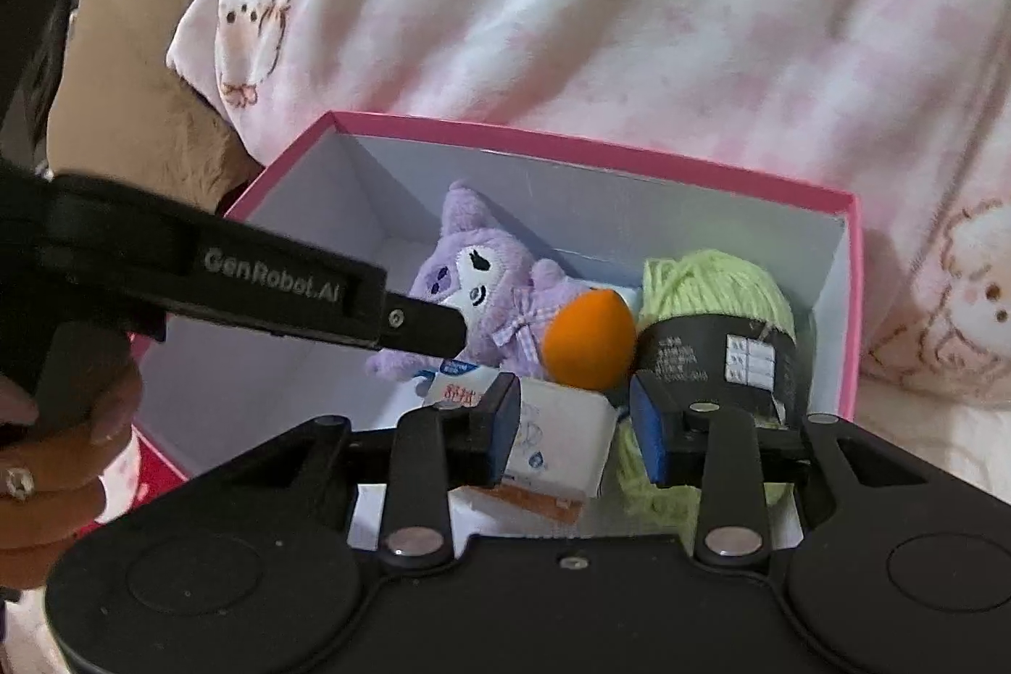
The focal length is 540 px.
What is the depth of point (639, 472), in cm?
19.1
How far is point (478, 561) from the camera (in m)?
0.054
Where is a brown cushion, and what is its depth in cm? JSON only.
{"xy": [122, 119], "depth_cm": 38.3}
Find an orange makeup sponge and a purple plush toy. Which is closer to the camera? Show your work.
Orange makeup sponge: at (589, 342), depth: about 21.3 cm
Purple plush toy: at (480, 269), depth: about 25.8 cm
Comparison: 21.3 < 25.8
Closer: orange makeup sponge
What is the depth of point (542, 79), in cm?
25.7
